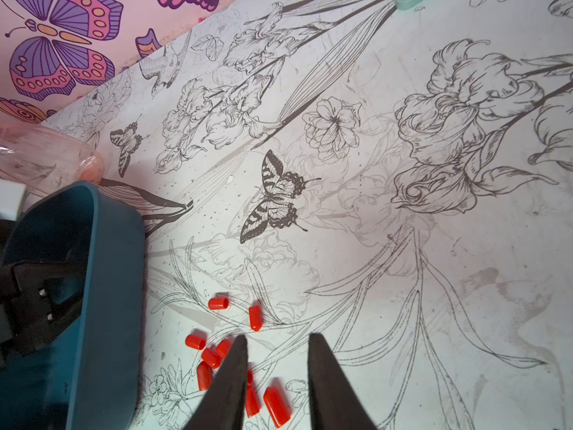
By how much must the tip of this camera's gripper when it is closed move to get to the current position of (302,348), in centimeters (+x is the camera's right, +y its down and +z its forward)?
(1.5, 4.5, 9.0)

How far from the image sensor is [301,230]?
0.211m

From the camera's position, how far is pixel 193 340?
217mm

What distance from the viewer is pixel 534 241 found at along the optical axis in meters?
0.154

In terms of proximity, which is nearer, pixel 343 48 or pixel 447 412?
pixel 447 412

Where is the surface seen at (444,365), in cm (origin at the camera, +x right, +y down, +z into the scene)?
(9.7, 8.6, 15.4)

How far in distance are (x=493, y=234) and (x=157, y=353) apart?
29.3cm

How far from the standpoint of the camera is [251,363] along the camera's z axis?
19.7 cm

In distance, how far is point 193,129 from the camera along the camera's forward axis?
11.74 inches

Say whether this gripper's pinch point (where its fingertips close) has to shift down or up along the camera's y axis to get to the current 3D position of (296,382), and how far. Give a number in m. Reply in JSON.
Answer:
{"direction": "down", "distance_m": 0.066}

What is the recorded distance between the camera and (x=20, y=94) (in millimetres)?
460

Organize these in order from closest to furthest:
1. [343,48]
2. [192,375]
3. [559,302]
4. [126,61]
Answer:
[559,302] → [192,375] → [343,48] → [126,61]

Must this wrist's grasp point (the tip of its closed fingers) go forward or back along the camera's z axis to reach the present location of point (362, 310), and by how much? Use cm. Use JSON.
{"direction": "forward", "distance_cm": 8.2}

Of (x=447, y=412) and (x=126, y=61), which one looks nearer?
(x=447, y=412)

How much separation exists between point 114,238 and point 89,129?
0.294m

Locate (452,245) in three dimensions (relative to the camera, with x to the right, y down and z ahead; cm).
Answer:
(11.2, 1.9, 16.9)

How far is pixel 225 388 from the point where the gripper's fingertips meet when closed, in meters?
0.031

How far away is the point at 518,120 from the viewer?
0.571 ft

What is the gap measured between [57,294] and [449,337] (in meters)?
0.315

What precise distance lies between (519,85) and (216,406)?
0.257 meters

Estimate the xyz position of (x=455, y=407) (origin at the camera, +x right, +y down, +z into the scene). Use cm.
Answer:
(9.9, 10.5, 14.7)

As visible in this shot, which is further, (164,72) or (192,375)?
(164,72)

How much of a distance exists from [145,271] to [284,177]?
184mm

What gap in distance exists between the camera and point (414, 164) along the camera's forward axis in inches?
7.53

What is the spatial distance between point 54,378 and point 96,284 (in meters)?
0.176

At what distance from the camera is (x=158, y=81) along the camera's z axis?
0.357 metres

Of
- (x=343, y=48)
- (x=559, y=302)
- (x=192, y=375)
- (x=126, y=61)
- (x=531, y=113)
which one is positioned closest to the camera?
(x=559, y=302)
